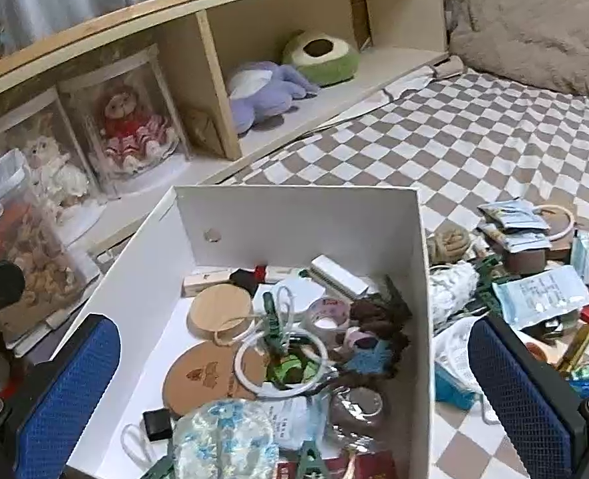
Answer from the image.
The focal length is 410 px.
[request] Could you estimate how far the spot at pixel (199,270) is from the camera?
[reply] Roughly 496 millimetres.
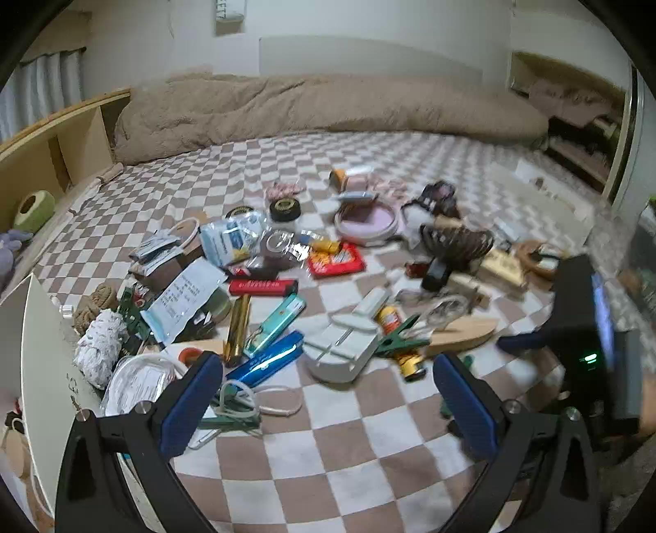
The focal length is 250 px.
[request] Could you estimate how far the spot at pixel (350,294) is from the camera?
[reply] Roughly 267 millimetres.
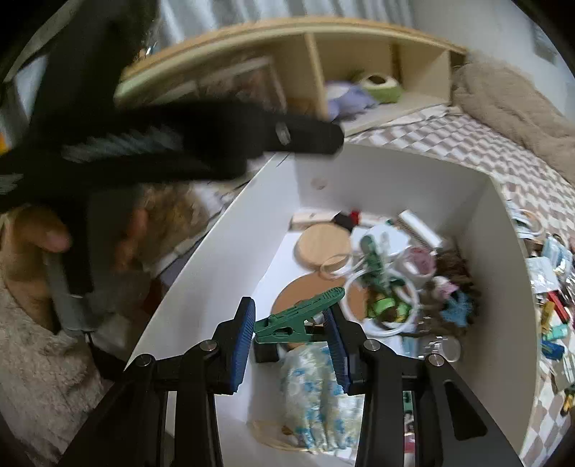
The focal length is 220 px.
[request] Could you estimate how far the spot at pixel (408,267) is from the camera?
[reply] Roughly 219 millimetres.
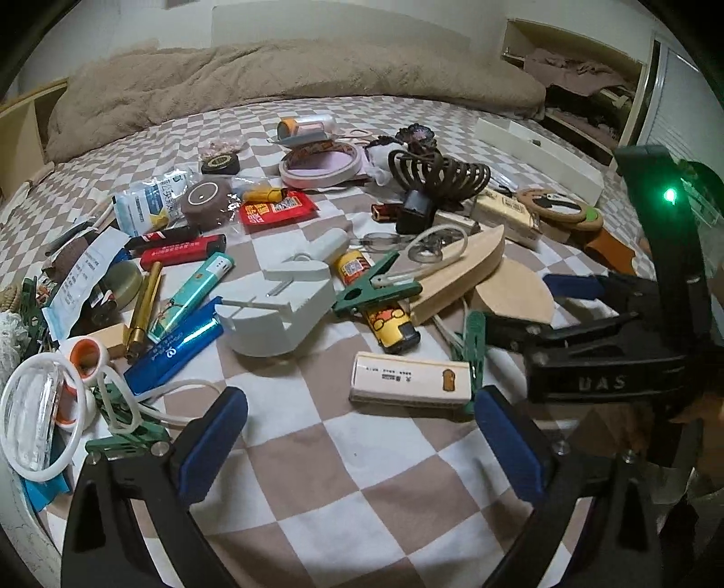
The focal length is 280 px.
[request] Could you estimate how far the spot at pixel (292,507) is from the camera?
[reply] Roughly 94 millimetres.
